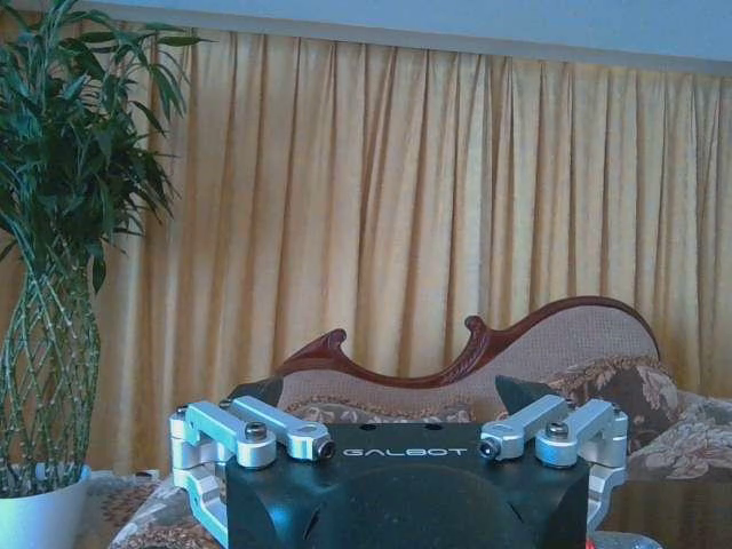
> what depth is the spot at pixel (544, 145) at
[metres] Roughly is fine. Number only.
2.47
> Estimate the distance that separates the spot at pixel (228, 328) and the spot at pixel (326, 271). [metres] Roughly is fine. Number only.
0.58
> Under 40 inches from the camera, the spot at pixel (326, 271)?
no
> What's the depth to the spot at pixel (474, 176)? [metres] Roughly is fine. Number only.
2.39
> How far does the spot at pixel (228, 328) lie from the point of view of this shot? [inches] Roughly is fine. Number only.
91
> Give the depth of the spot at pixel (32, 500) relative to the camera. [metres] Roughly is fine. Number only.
1.48
